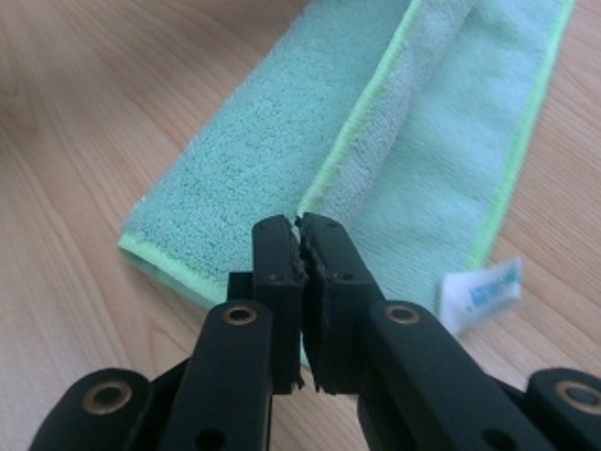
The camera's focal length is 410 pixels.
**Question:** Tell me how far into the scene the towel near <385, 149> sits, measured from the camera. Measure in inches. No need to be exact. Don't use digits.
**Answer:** Seven inches

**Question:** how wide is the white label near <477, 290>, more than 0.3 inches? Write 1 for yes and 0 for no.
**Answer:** 1

